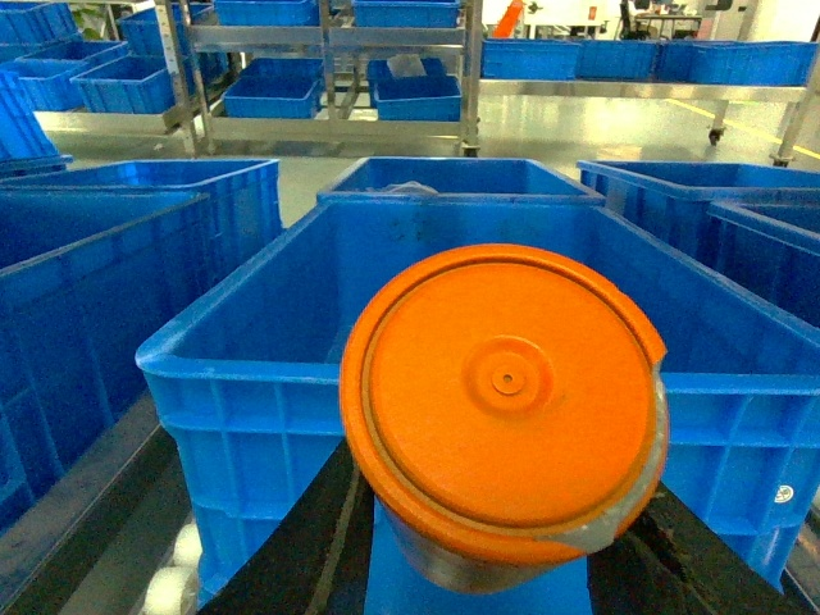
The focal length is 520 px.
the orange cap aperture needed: 41 mm
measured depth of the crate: 604 mm
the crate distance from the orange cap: 553 mm
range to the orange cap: 64 mm
